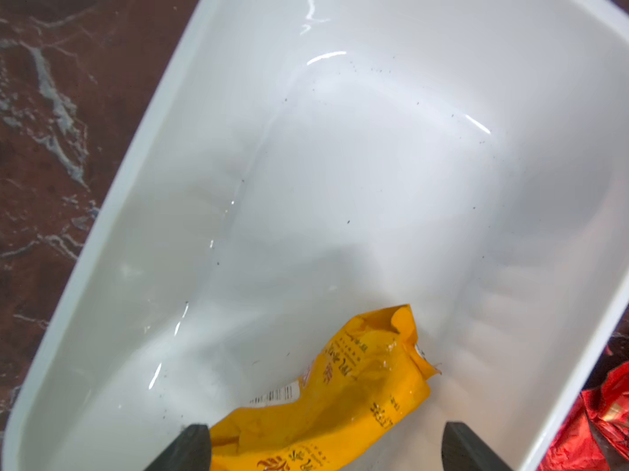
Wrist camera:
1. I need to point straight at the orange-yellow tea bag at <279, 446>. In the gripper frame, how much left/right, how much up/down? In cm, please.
1.9 centimeters left, 2.9 centimeters down
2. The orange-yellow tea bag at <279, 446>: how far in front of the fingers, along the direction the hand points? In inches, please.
0.6 inches
